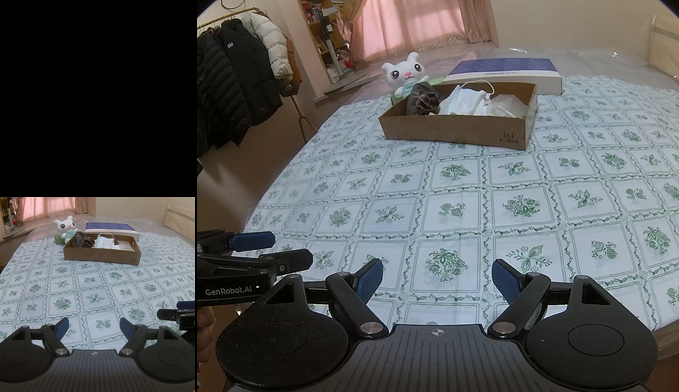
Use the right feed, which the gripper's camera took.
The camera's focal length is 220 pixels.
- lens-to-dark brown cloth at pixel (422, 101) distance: 45.2 centimetres
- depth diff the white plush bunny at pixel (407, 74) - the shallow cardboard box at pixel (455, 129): 16.7 centimetres
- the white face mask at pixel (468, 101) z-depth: 47.1 centimetres
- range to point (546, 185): 31.6 centimetres
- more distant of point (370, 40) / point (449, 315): point (370, 40)
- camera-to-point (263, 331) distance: 4.4 centimetres
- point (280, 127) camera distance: 126.4 centimetres
